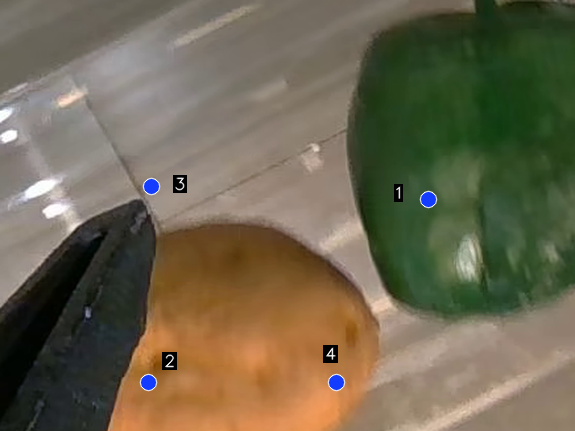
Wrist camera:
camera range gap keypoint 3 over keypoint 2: 111 mm
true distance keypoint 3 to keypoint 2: 122 mm
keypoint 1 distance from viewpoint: 190 mm
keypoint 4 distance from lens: 205 mm
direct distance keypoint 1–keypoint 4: 50 mm
